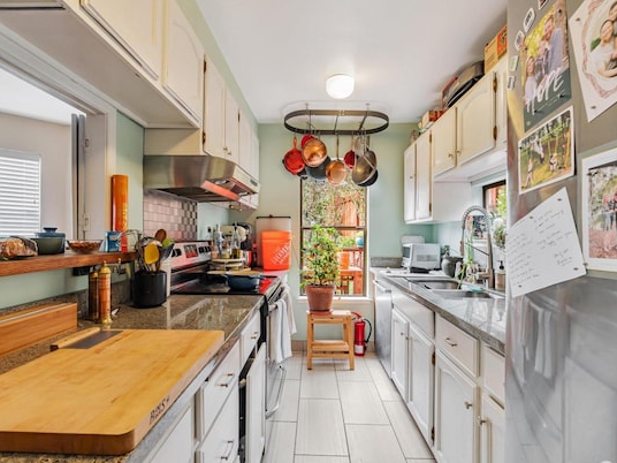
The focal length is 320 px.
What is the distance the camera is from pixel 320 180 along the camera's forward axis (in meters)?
3.48

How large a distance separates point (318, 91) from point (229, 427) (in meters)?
2.65

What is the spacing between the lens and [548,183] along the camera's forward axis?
67 centimetres

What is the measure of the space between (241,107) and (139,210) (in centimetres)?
145

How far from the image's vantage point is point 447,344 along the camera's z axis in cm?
155

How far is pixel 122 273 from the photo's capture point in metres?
1.58

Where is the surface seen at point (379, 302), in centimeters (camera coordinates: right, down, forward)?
(71, 71, 321)

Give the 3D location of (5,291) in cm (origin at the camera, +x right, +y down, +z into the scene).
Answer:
(-93, 19, 97)

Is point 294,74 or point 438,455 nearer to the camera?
point 438,455

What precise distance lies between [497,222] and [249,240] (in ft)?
7.61

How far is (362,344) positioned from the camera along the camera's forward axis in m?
3.34

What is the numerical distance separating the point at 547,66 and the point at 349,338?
2.64 metres

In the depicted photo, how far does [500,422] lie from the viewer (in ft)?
3.58

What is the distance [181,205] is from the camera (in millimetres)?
2347

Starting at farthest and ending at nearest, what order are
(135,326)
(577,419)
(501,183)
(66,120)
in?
1. (501,183)
2. (66,120)
3. (135,326)
4. (577,419)

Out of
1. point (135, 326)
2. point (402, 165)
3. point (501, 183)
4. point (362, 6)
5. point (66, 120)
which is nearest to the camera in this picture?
point (135, 326)

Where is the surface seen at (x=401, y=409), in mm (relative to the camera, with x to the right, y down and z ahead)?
(673, 1298, 2317)

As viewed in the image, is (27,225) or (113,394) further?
(27,225)

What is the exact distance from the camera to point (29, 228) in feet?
4.31

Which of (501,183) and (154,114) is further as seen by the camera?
(501,183)

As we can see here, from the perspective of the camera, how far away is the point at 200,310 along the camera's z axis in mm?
1402

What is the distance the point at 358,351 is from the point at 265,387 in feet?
5.76

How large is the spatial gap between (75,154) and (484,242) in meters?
2.76
